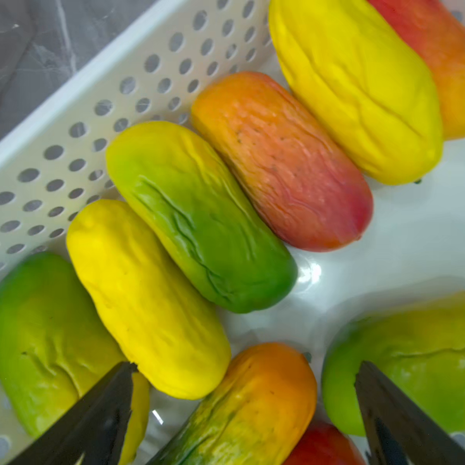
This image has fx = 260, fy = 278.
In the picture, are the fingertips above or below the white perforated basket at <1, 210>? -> Below
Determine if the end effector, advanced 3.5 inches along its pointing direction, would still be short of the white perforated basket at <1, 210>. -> No
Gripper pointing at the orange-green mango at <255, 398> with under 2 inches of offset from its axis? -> Yes
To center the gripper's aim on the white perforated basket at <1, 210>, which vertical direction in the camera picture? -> Up
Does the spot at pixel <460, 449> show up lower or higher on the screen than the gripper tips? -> Lower
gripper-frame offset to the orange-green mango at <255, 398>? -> Right: 0.2 inches / down: 1.5 inches / forward: 0.6 inches
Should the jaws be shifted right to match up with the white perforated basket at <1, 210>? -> No
